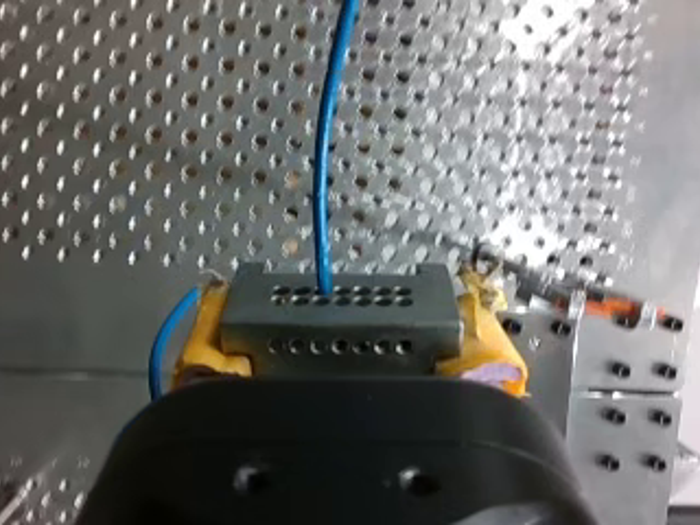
point (112, 248) depth from viewpoint - 15.4 in
line length point (257, 204) to point (147, 49) - 4.2 in
point (257, 204) distance from viewpoint - 15.6 in
point (261, 171) distance to camera - 15.5 in
camera depth of point (648, 344) - 16.5 in
straight-line distance point (648, 344) to point (261, 171) - 10.5 in
